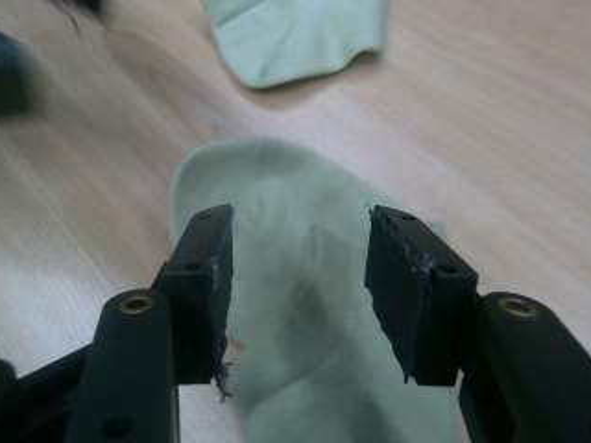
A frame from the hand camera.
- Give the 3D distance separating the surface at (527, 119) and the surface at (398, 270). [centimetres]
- ~13.6 centimetres
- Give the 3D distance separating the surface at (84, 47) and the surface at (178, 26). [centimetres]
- ~4.9 centimetres
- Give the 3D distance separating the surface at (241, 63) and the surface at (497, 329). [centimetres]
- ~16.2 centimetres
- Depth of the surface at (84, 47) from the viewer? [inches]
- ~7.6 inches
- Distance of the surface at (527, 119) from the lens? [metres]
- ~0.182 metres
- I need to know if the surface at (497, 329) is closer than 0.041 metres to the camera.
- no
